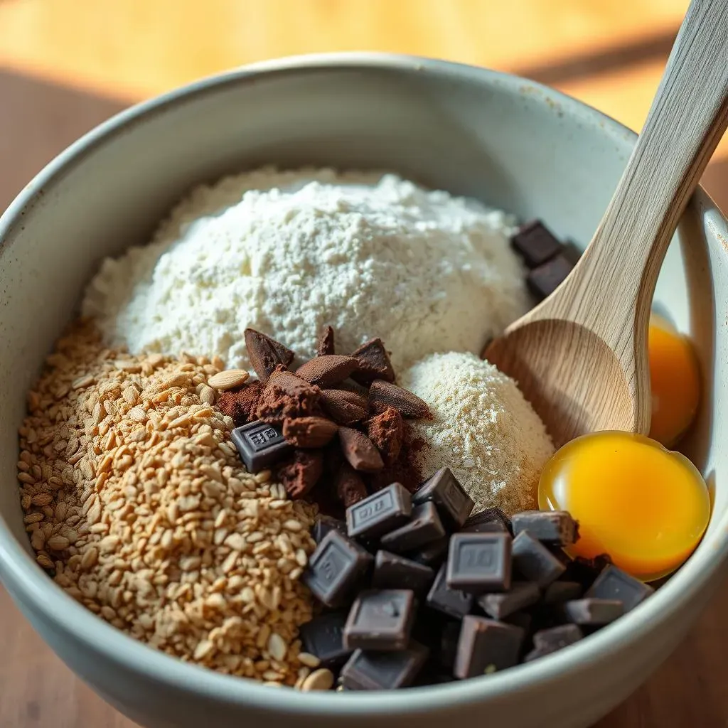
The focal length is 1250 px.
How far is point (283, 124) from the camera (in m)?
0.416
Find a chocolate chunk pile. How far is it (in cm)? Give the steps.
Location: (451, 587)
Edges: (314, 593), (649, 587)
Size in the image = √((649 − 314)² + (593 − 587)²) = 335 px
Real size ≈ 8.1 cm
Distance = focal length × real size ÷ size in the image = 1250 × 8.1 ÷ 335 = 30.2 cm
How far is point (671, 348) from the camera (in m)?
0.365
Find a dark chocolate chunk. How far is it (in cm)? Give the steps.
Location: (384, 668)
Edges: (340, 677), (426, 658)
Size in the image = √((426 − 340)² + (677 − 658)²) = 88 px
Real size ≈ 2.1 cm
Distance = focal length × real size ÷ size in the image = 1250 × 2.1 ÷ 88 = 29.8 cm
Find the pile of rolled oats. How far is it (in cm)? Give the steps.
Location: (163, 511)
Edges: (50, 357), (306, 689)
Size in the image = √((306 − 50)² + (689 − 357)²) = 419 px
Real size ≈ 10.7 cm
Distance = focal length × real size ÷ size in the image = 1250 × 10.7 ÷ 419 = 31.9 cm
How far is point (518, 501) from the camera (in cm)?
34.3
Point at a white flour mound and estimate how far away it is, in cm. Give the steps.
Location: (315, 269)
Edges: (89, 284), (519, 262)
Size in the image = √((519 − 89)² + (284 − 262)²) = 431 px
Real size ≈ 13.0 cm
Distance = focal length × real size ÷ size in the image = 1250 × 13.0 ÷ 431 = 37.7 cm
